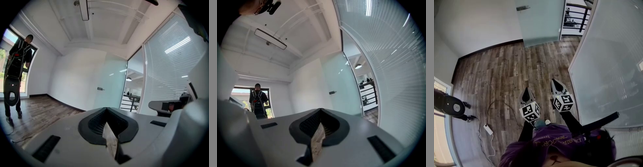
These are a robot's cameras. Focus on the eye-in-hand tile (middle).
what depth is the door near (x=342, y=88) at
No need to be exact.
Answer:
Approx. 1.4 m.
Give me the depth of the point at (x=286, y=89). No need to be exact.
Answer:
Approx. 2.5 m.
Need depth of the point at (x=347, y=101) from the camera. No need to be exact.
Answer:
Approx. 1.3 m.
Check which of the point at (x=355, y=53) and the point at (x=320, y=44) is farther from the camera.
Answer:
The point at (x=320, y=44).
